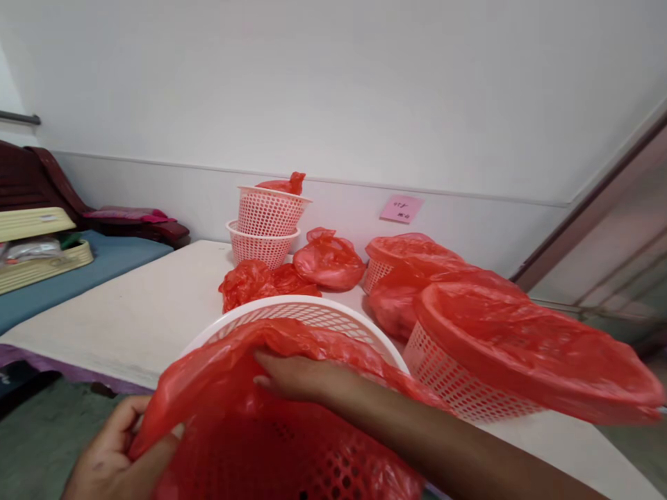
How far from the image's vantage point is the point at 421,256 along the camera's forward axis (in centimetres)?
65.9

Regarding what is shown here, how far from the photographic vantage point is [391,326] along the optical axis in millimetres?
695

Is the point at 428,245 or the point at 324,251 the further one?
the point at 428,245

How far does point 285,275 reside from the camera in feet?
2.71

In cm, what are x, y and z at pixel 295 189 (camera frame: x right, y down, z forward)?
(-14.1, -29.6, 79.5)

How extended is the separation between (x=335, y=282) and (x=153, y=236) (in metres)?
0.96

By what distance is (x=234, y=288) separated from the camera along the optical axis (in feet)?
2.05

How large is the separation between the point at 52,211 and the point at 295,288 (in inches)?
35.95

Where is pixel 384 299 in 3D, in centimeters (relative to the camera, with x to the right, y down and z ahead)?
(14.4, 19.9, 72.0)

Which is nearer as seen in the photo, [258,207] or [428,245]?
[258,207]

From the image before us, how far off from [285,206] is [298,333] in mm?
567

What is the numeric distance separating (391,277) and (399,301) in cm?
10.2

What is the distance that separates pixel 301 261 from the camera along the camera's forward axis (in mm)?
863

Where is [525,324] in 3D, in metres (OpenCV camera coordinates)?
(0.399, 0.216, 0.597)

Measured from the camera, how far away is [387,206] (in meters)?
1.08

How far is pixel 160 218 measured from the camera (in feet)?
3.12

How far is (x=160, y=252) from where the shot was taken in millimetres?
887

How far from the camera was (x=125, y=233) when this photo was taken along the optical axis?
36.36 inches

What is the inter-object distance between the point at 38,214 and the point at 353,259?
42.89 inches

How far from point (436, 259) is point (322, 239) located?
34.8cm
